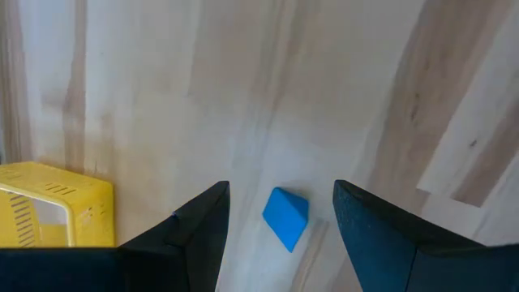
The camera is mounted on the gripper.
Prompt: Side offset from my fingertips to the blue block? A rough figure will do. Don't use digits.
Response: eight millimetres to the right

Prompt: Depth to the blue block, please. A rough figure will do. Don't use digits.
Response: one hundred ninety-three millimetres

